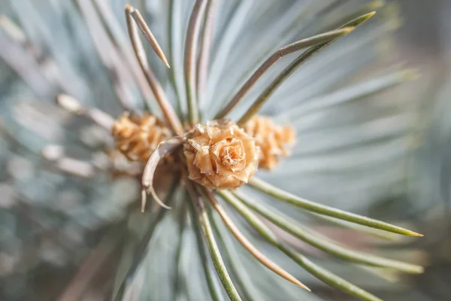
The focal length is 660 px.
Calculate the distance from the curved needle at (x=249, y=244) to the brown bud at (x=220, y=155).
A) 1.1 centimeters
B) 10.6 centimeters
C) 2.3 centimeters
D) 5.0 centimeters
A
